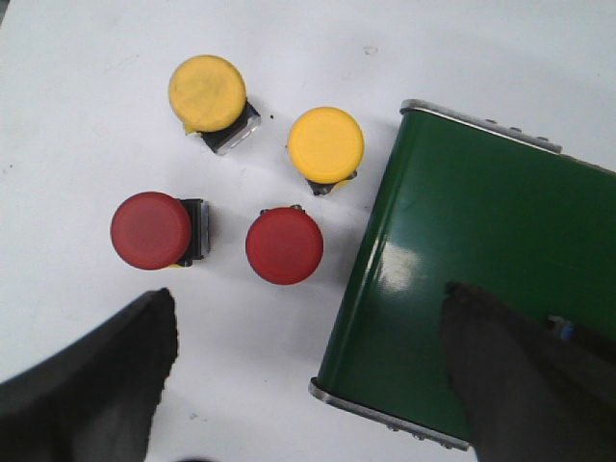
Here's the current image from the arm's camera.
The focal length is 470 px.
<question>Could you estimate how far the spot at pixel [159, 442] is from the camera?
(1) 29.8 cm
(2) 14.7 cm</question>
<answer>1</answer>
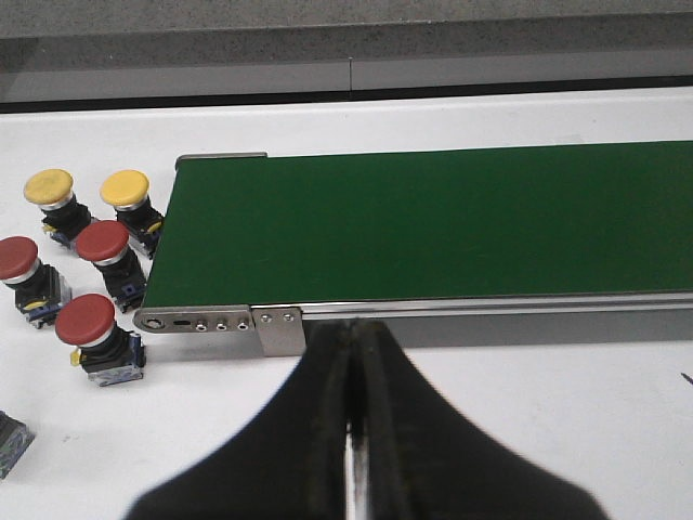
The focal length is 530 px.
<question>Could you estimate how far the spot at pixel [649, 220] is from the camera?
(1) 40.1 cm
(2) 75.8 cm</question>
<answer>1</answer>
